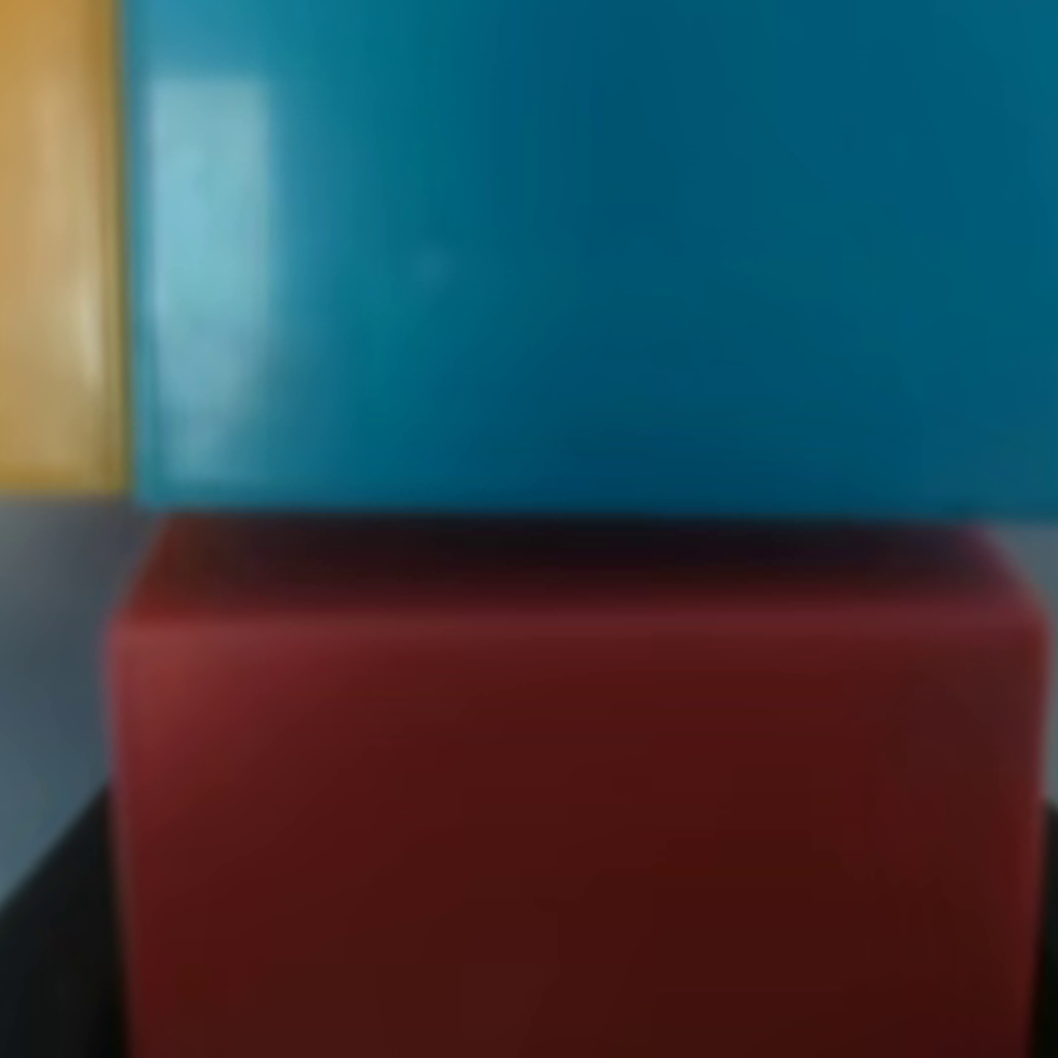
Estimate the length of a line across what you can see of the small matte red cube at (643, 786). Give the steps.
Actual span ≈ 4.3 cm
Edge pixels: (117, 786), (1041, 786)
Apparent span = 1041 - 117 = 924 px
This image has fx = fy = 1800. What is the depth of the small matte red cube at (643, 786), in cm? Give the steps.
Distance from the camera = focal length · actual span / apparent span = 1800 · 4.3 / 924 = 8.4 cm
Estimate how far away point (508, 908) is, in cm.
8.4
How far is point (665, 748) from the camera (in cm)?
8.5
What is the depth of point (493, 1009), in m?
0.085
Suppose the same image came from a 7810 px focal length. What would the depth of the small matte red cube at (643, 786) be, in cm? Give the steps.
Distance from the camera = focal length · actual span / apparent span = 7810 · 4.3 / 924 = 36.3 cm
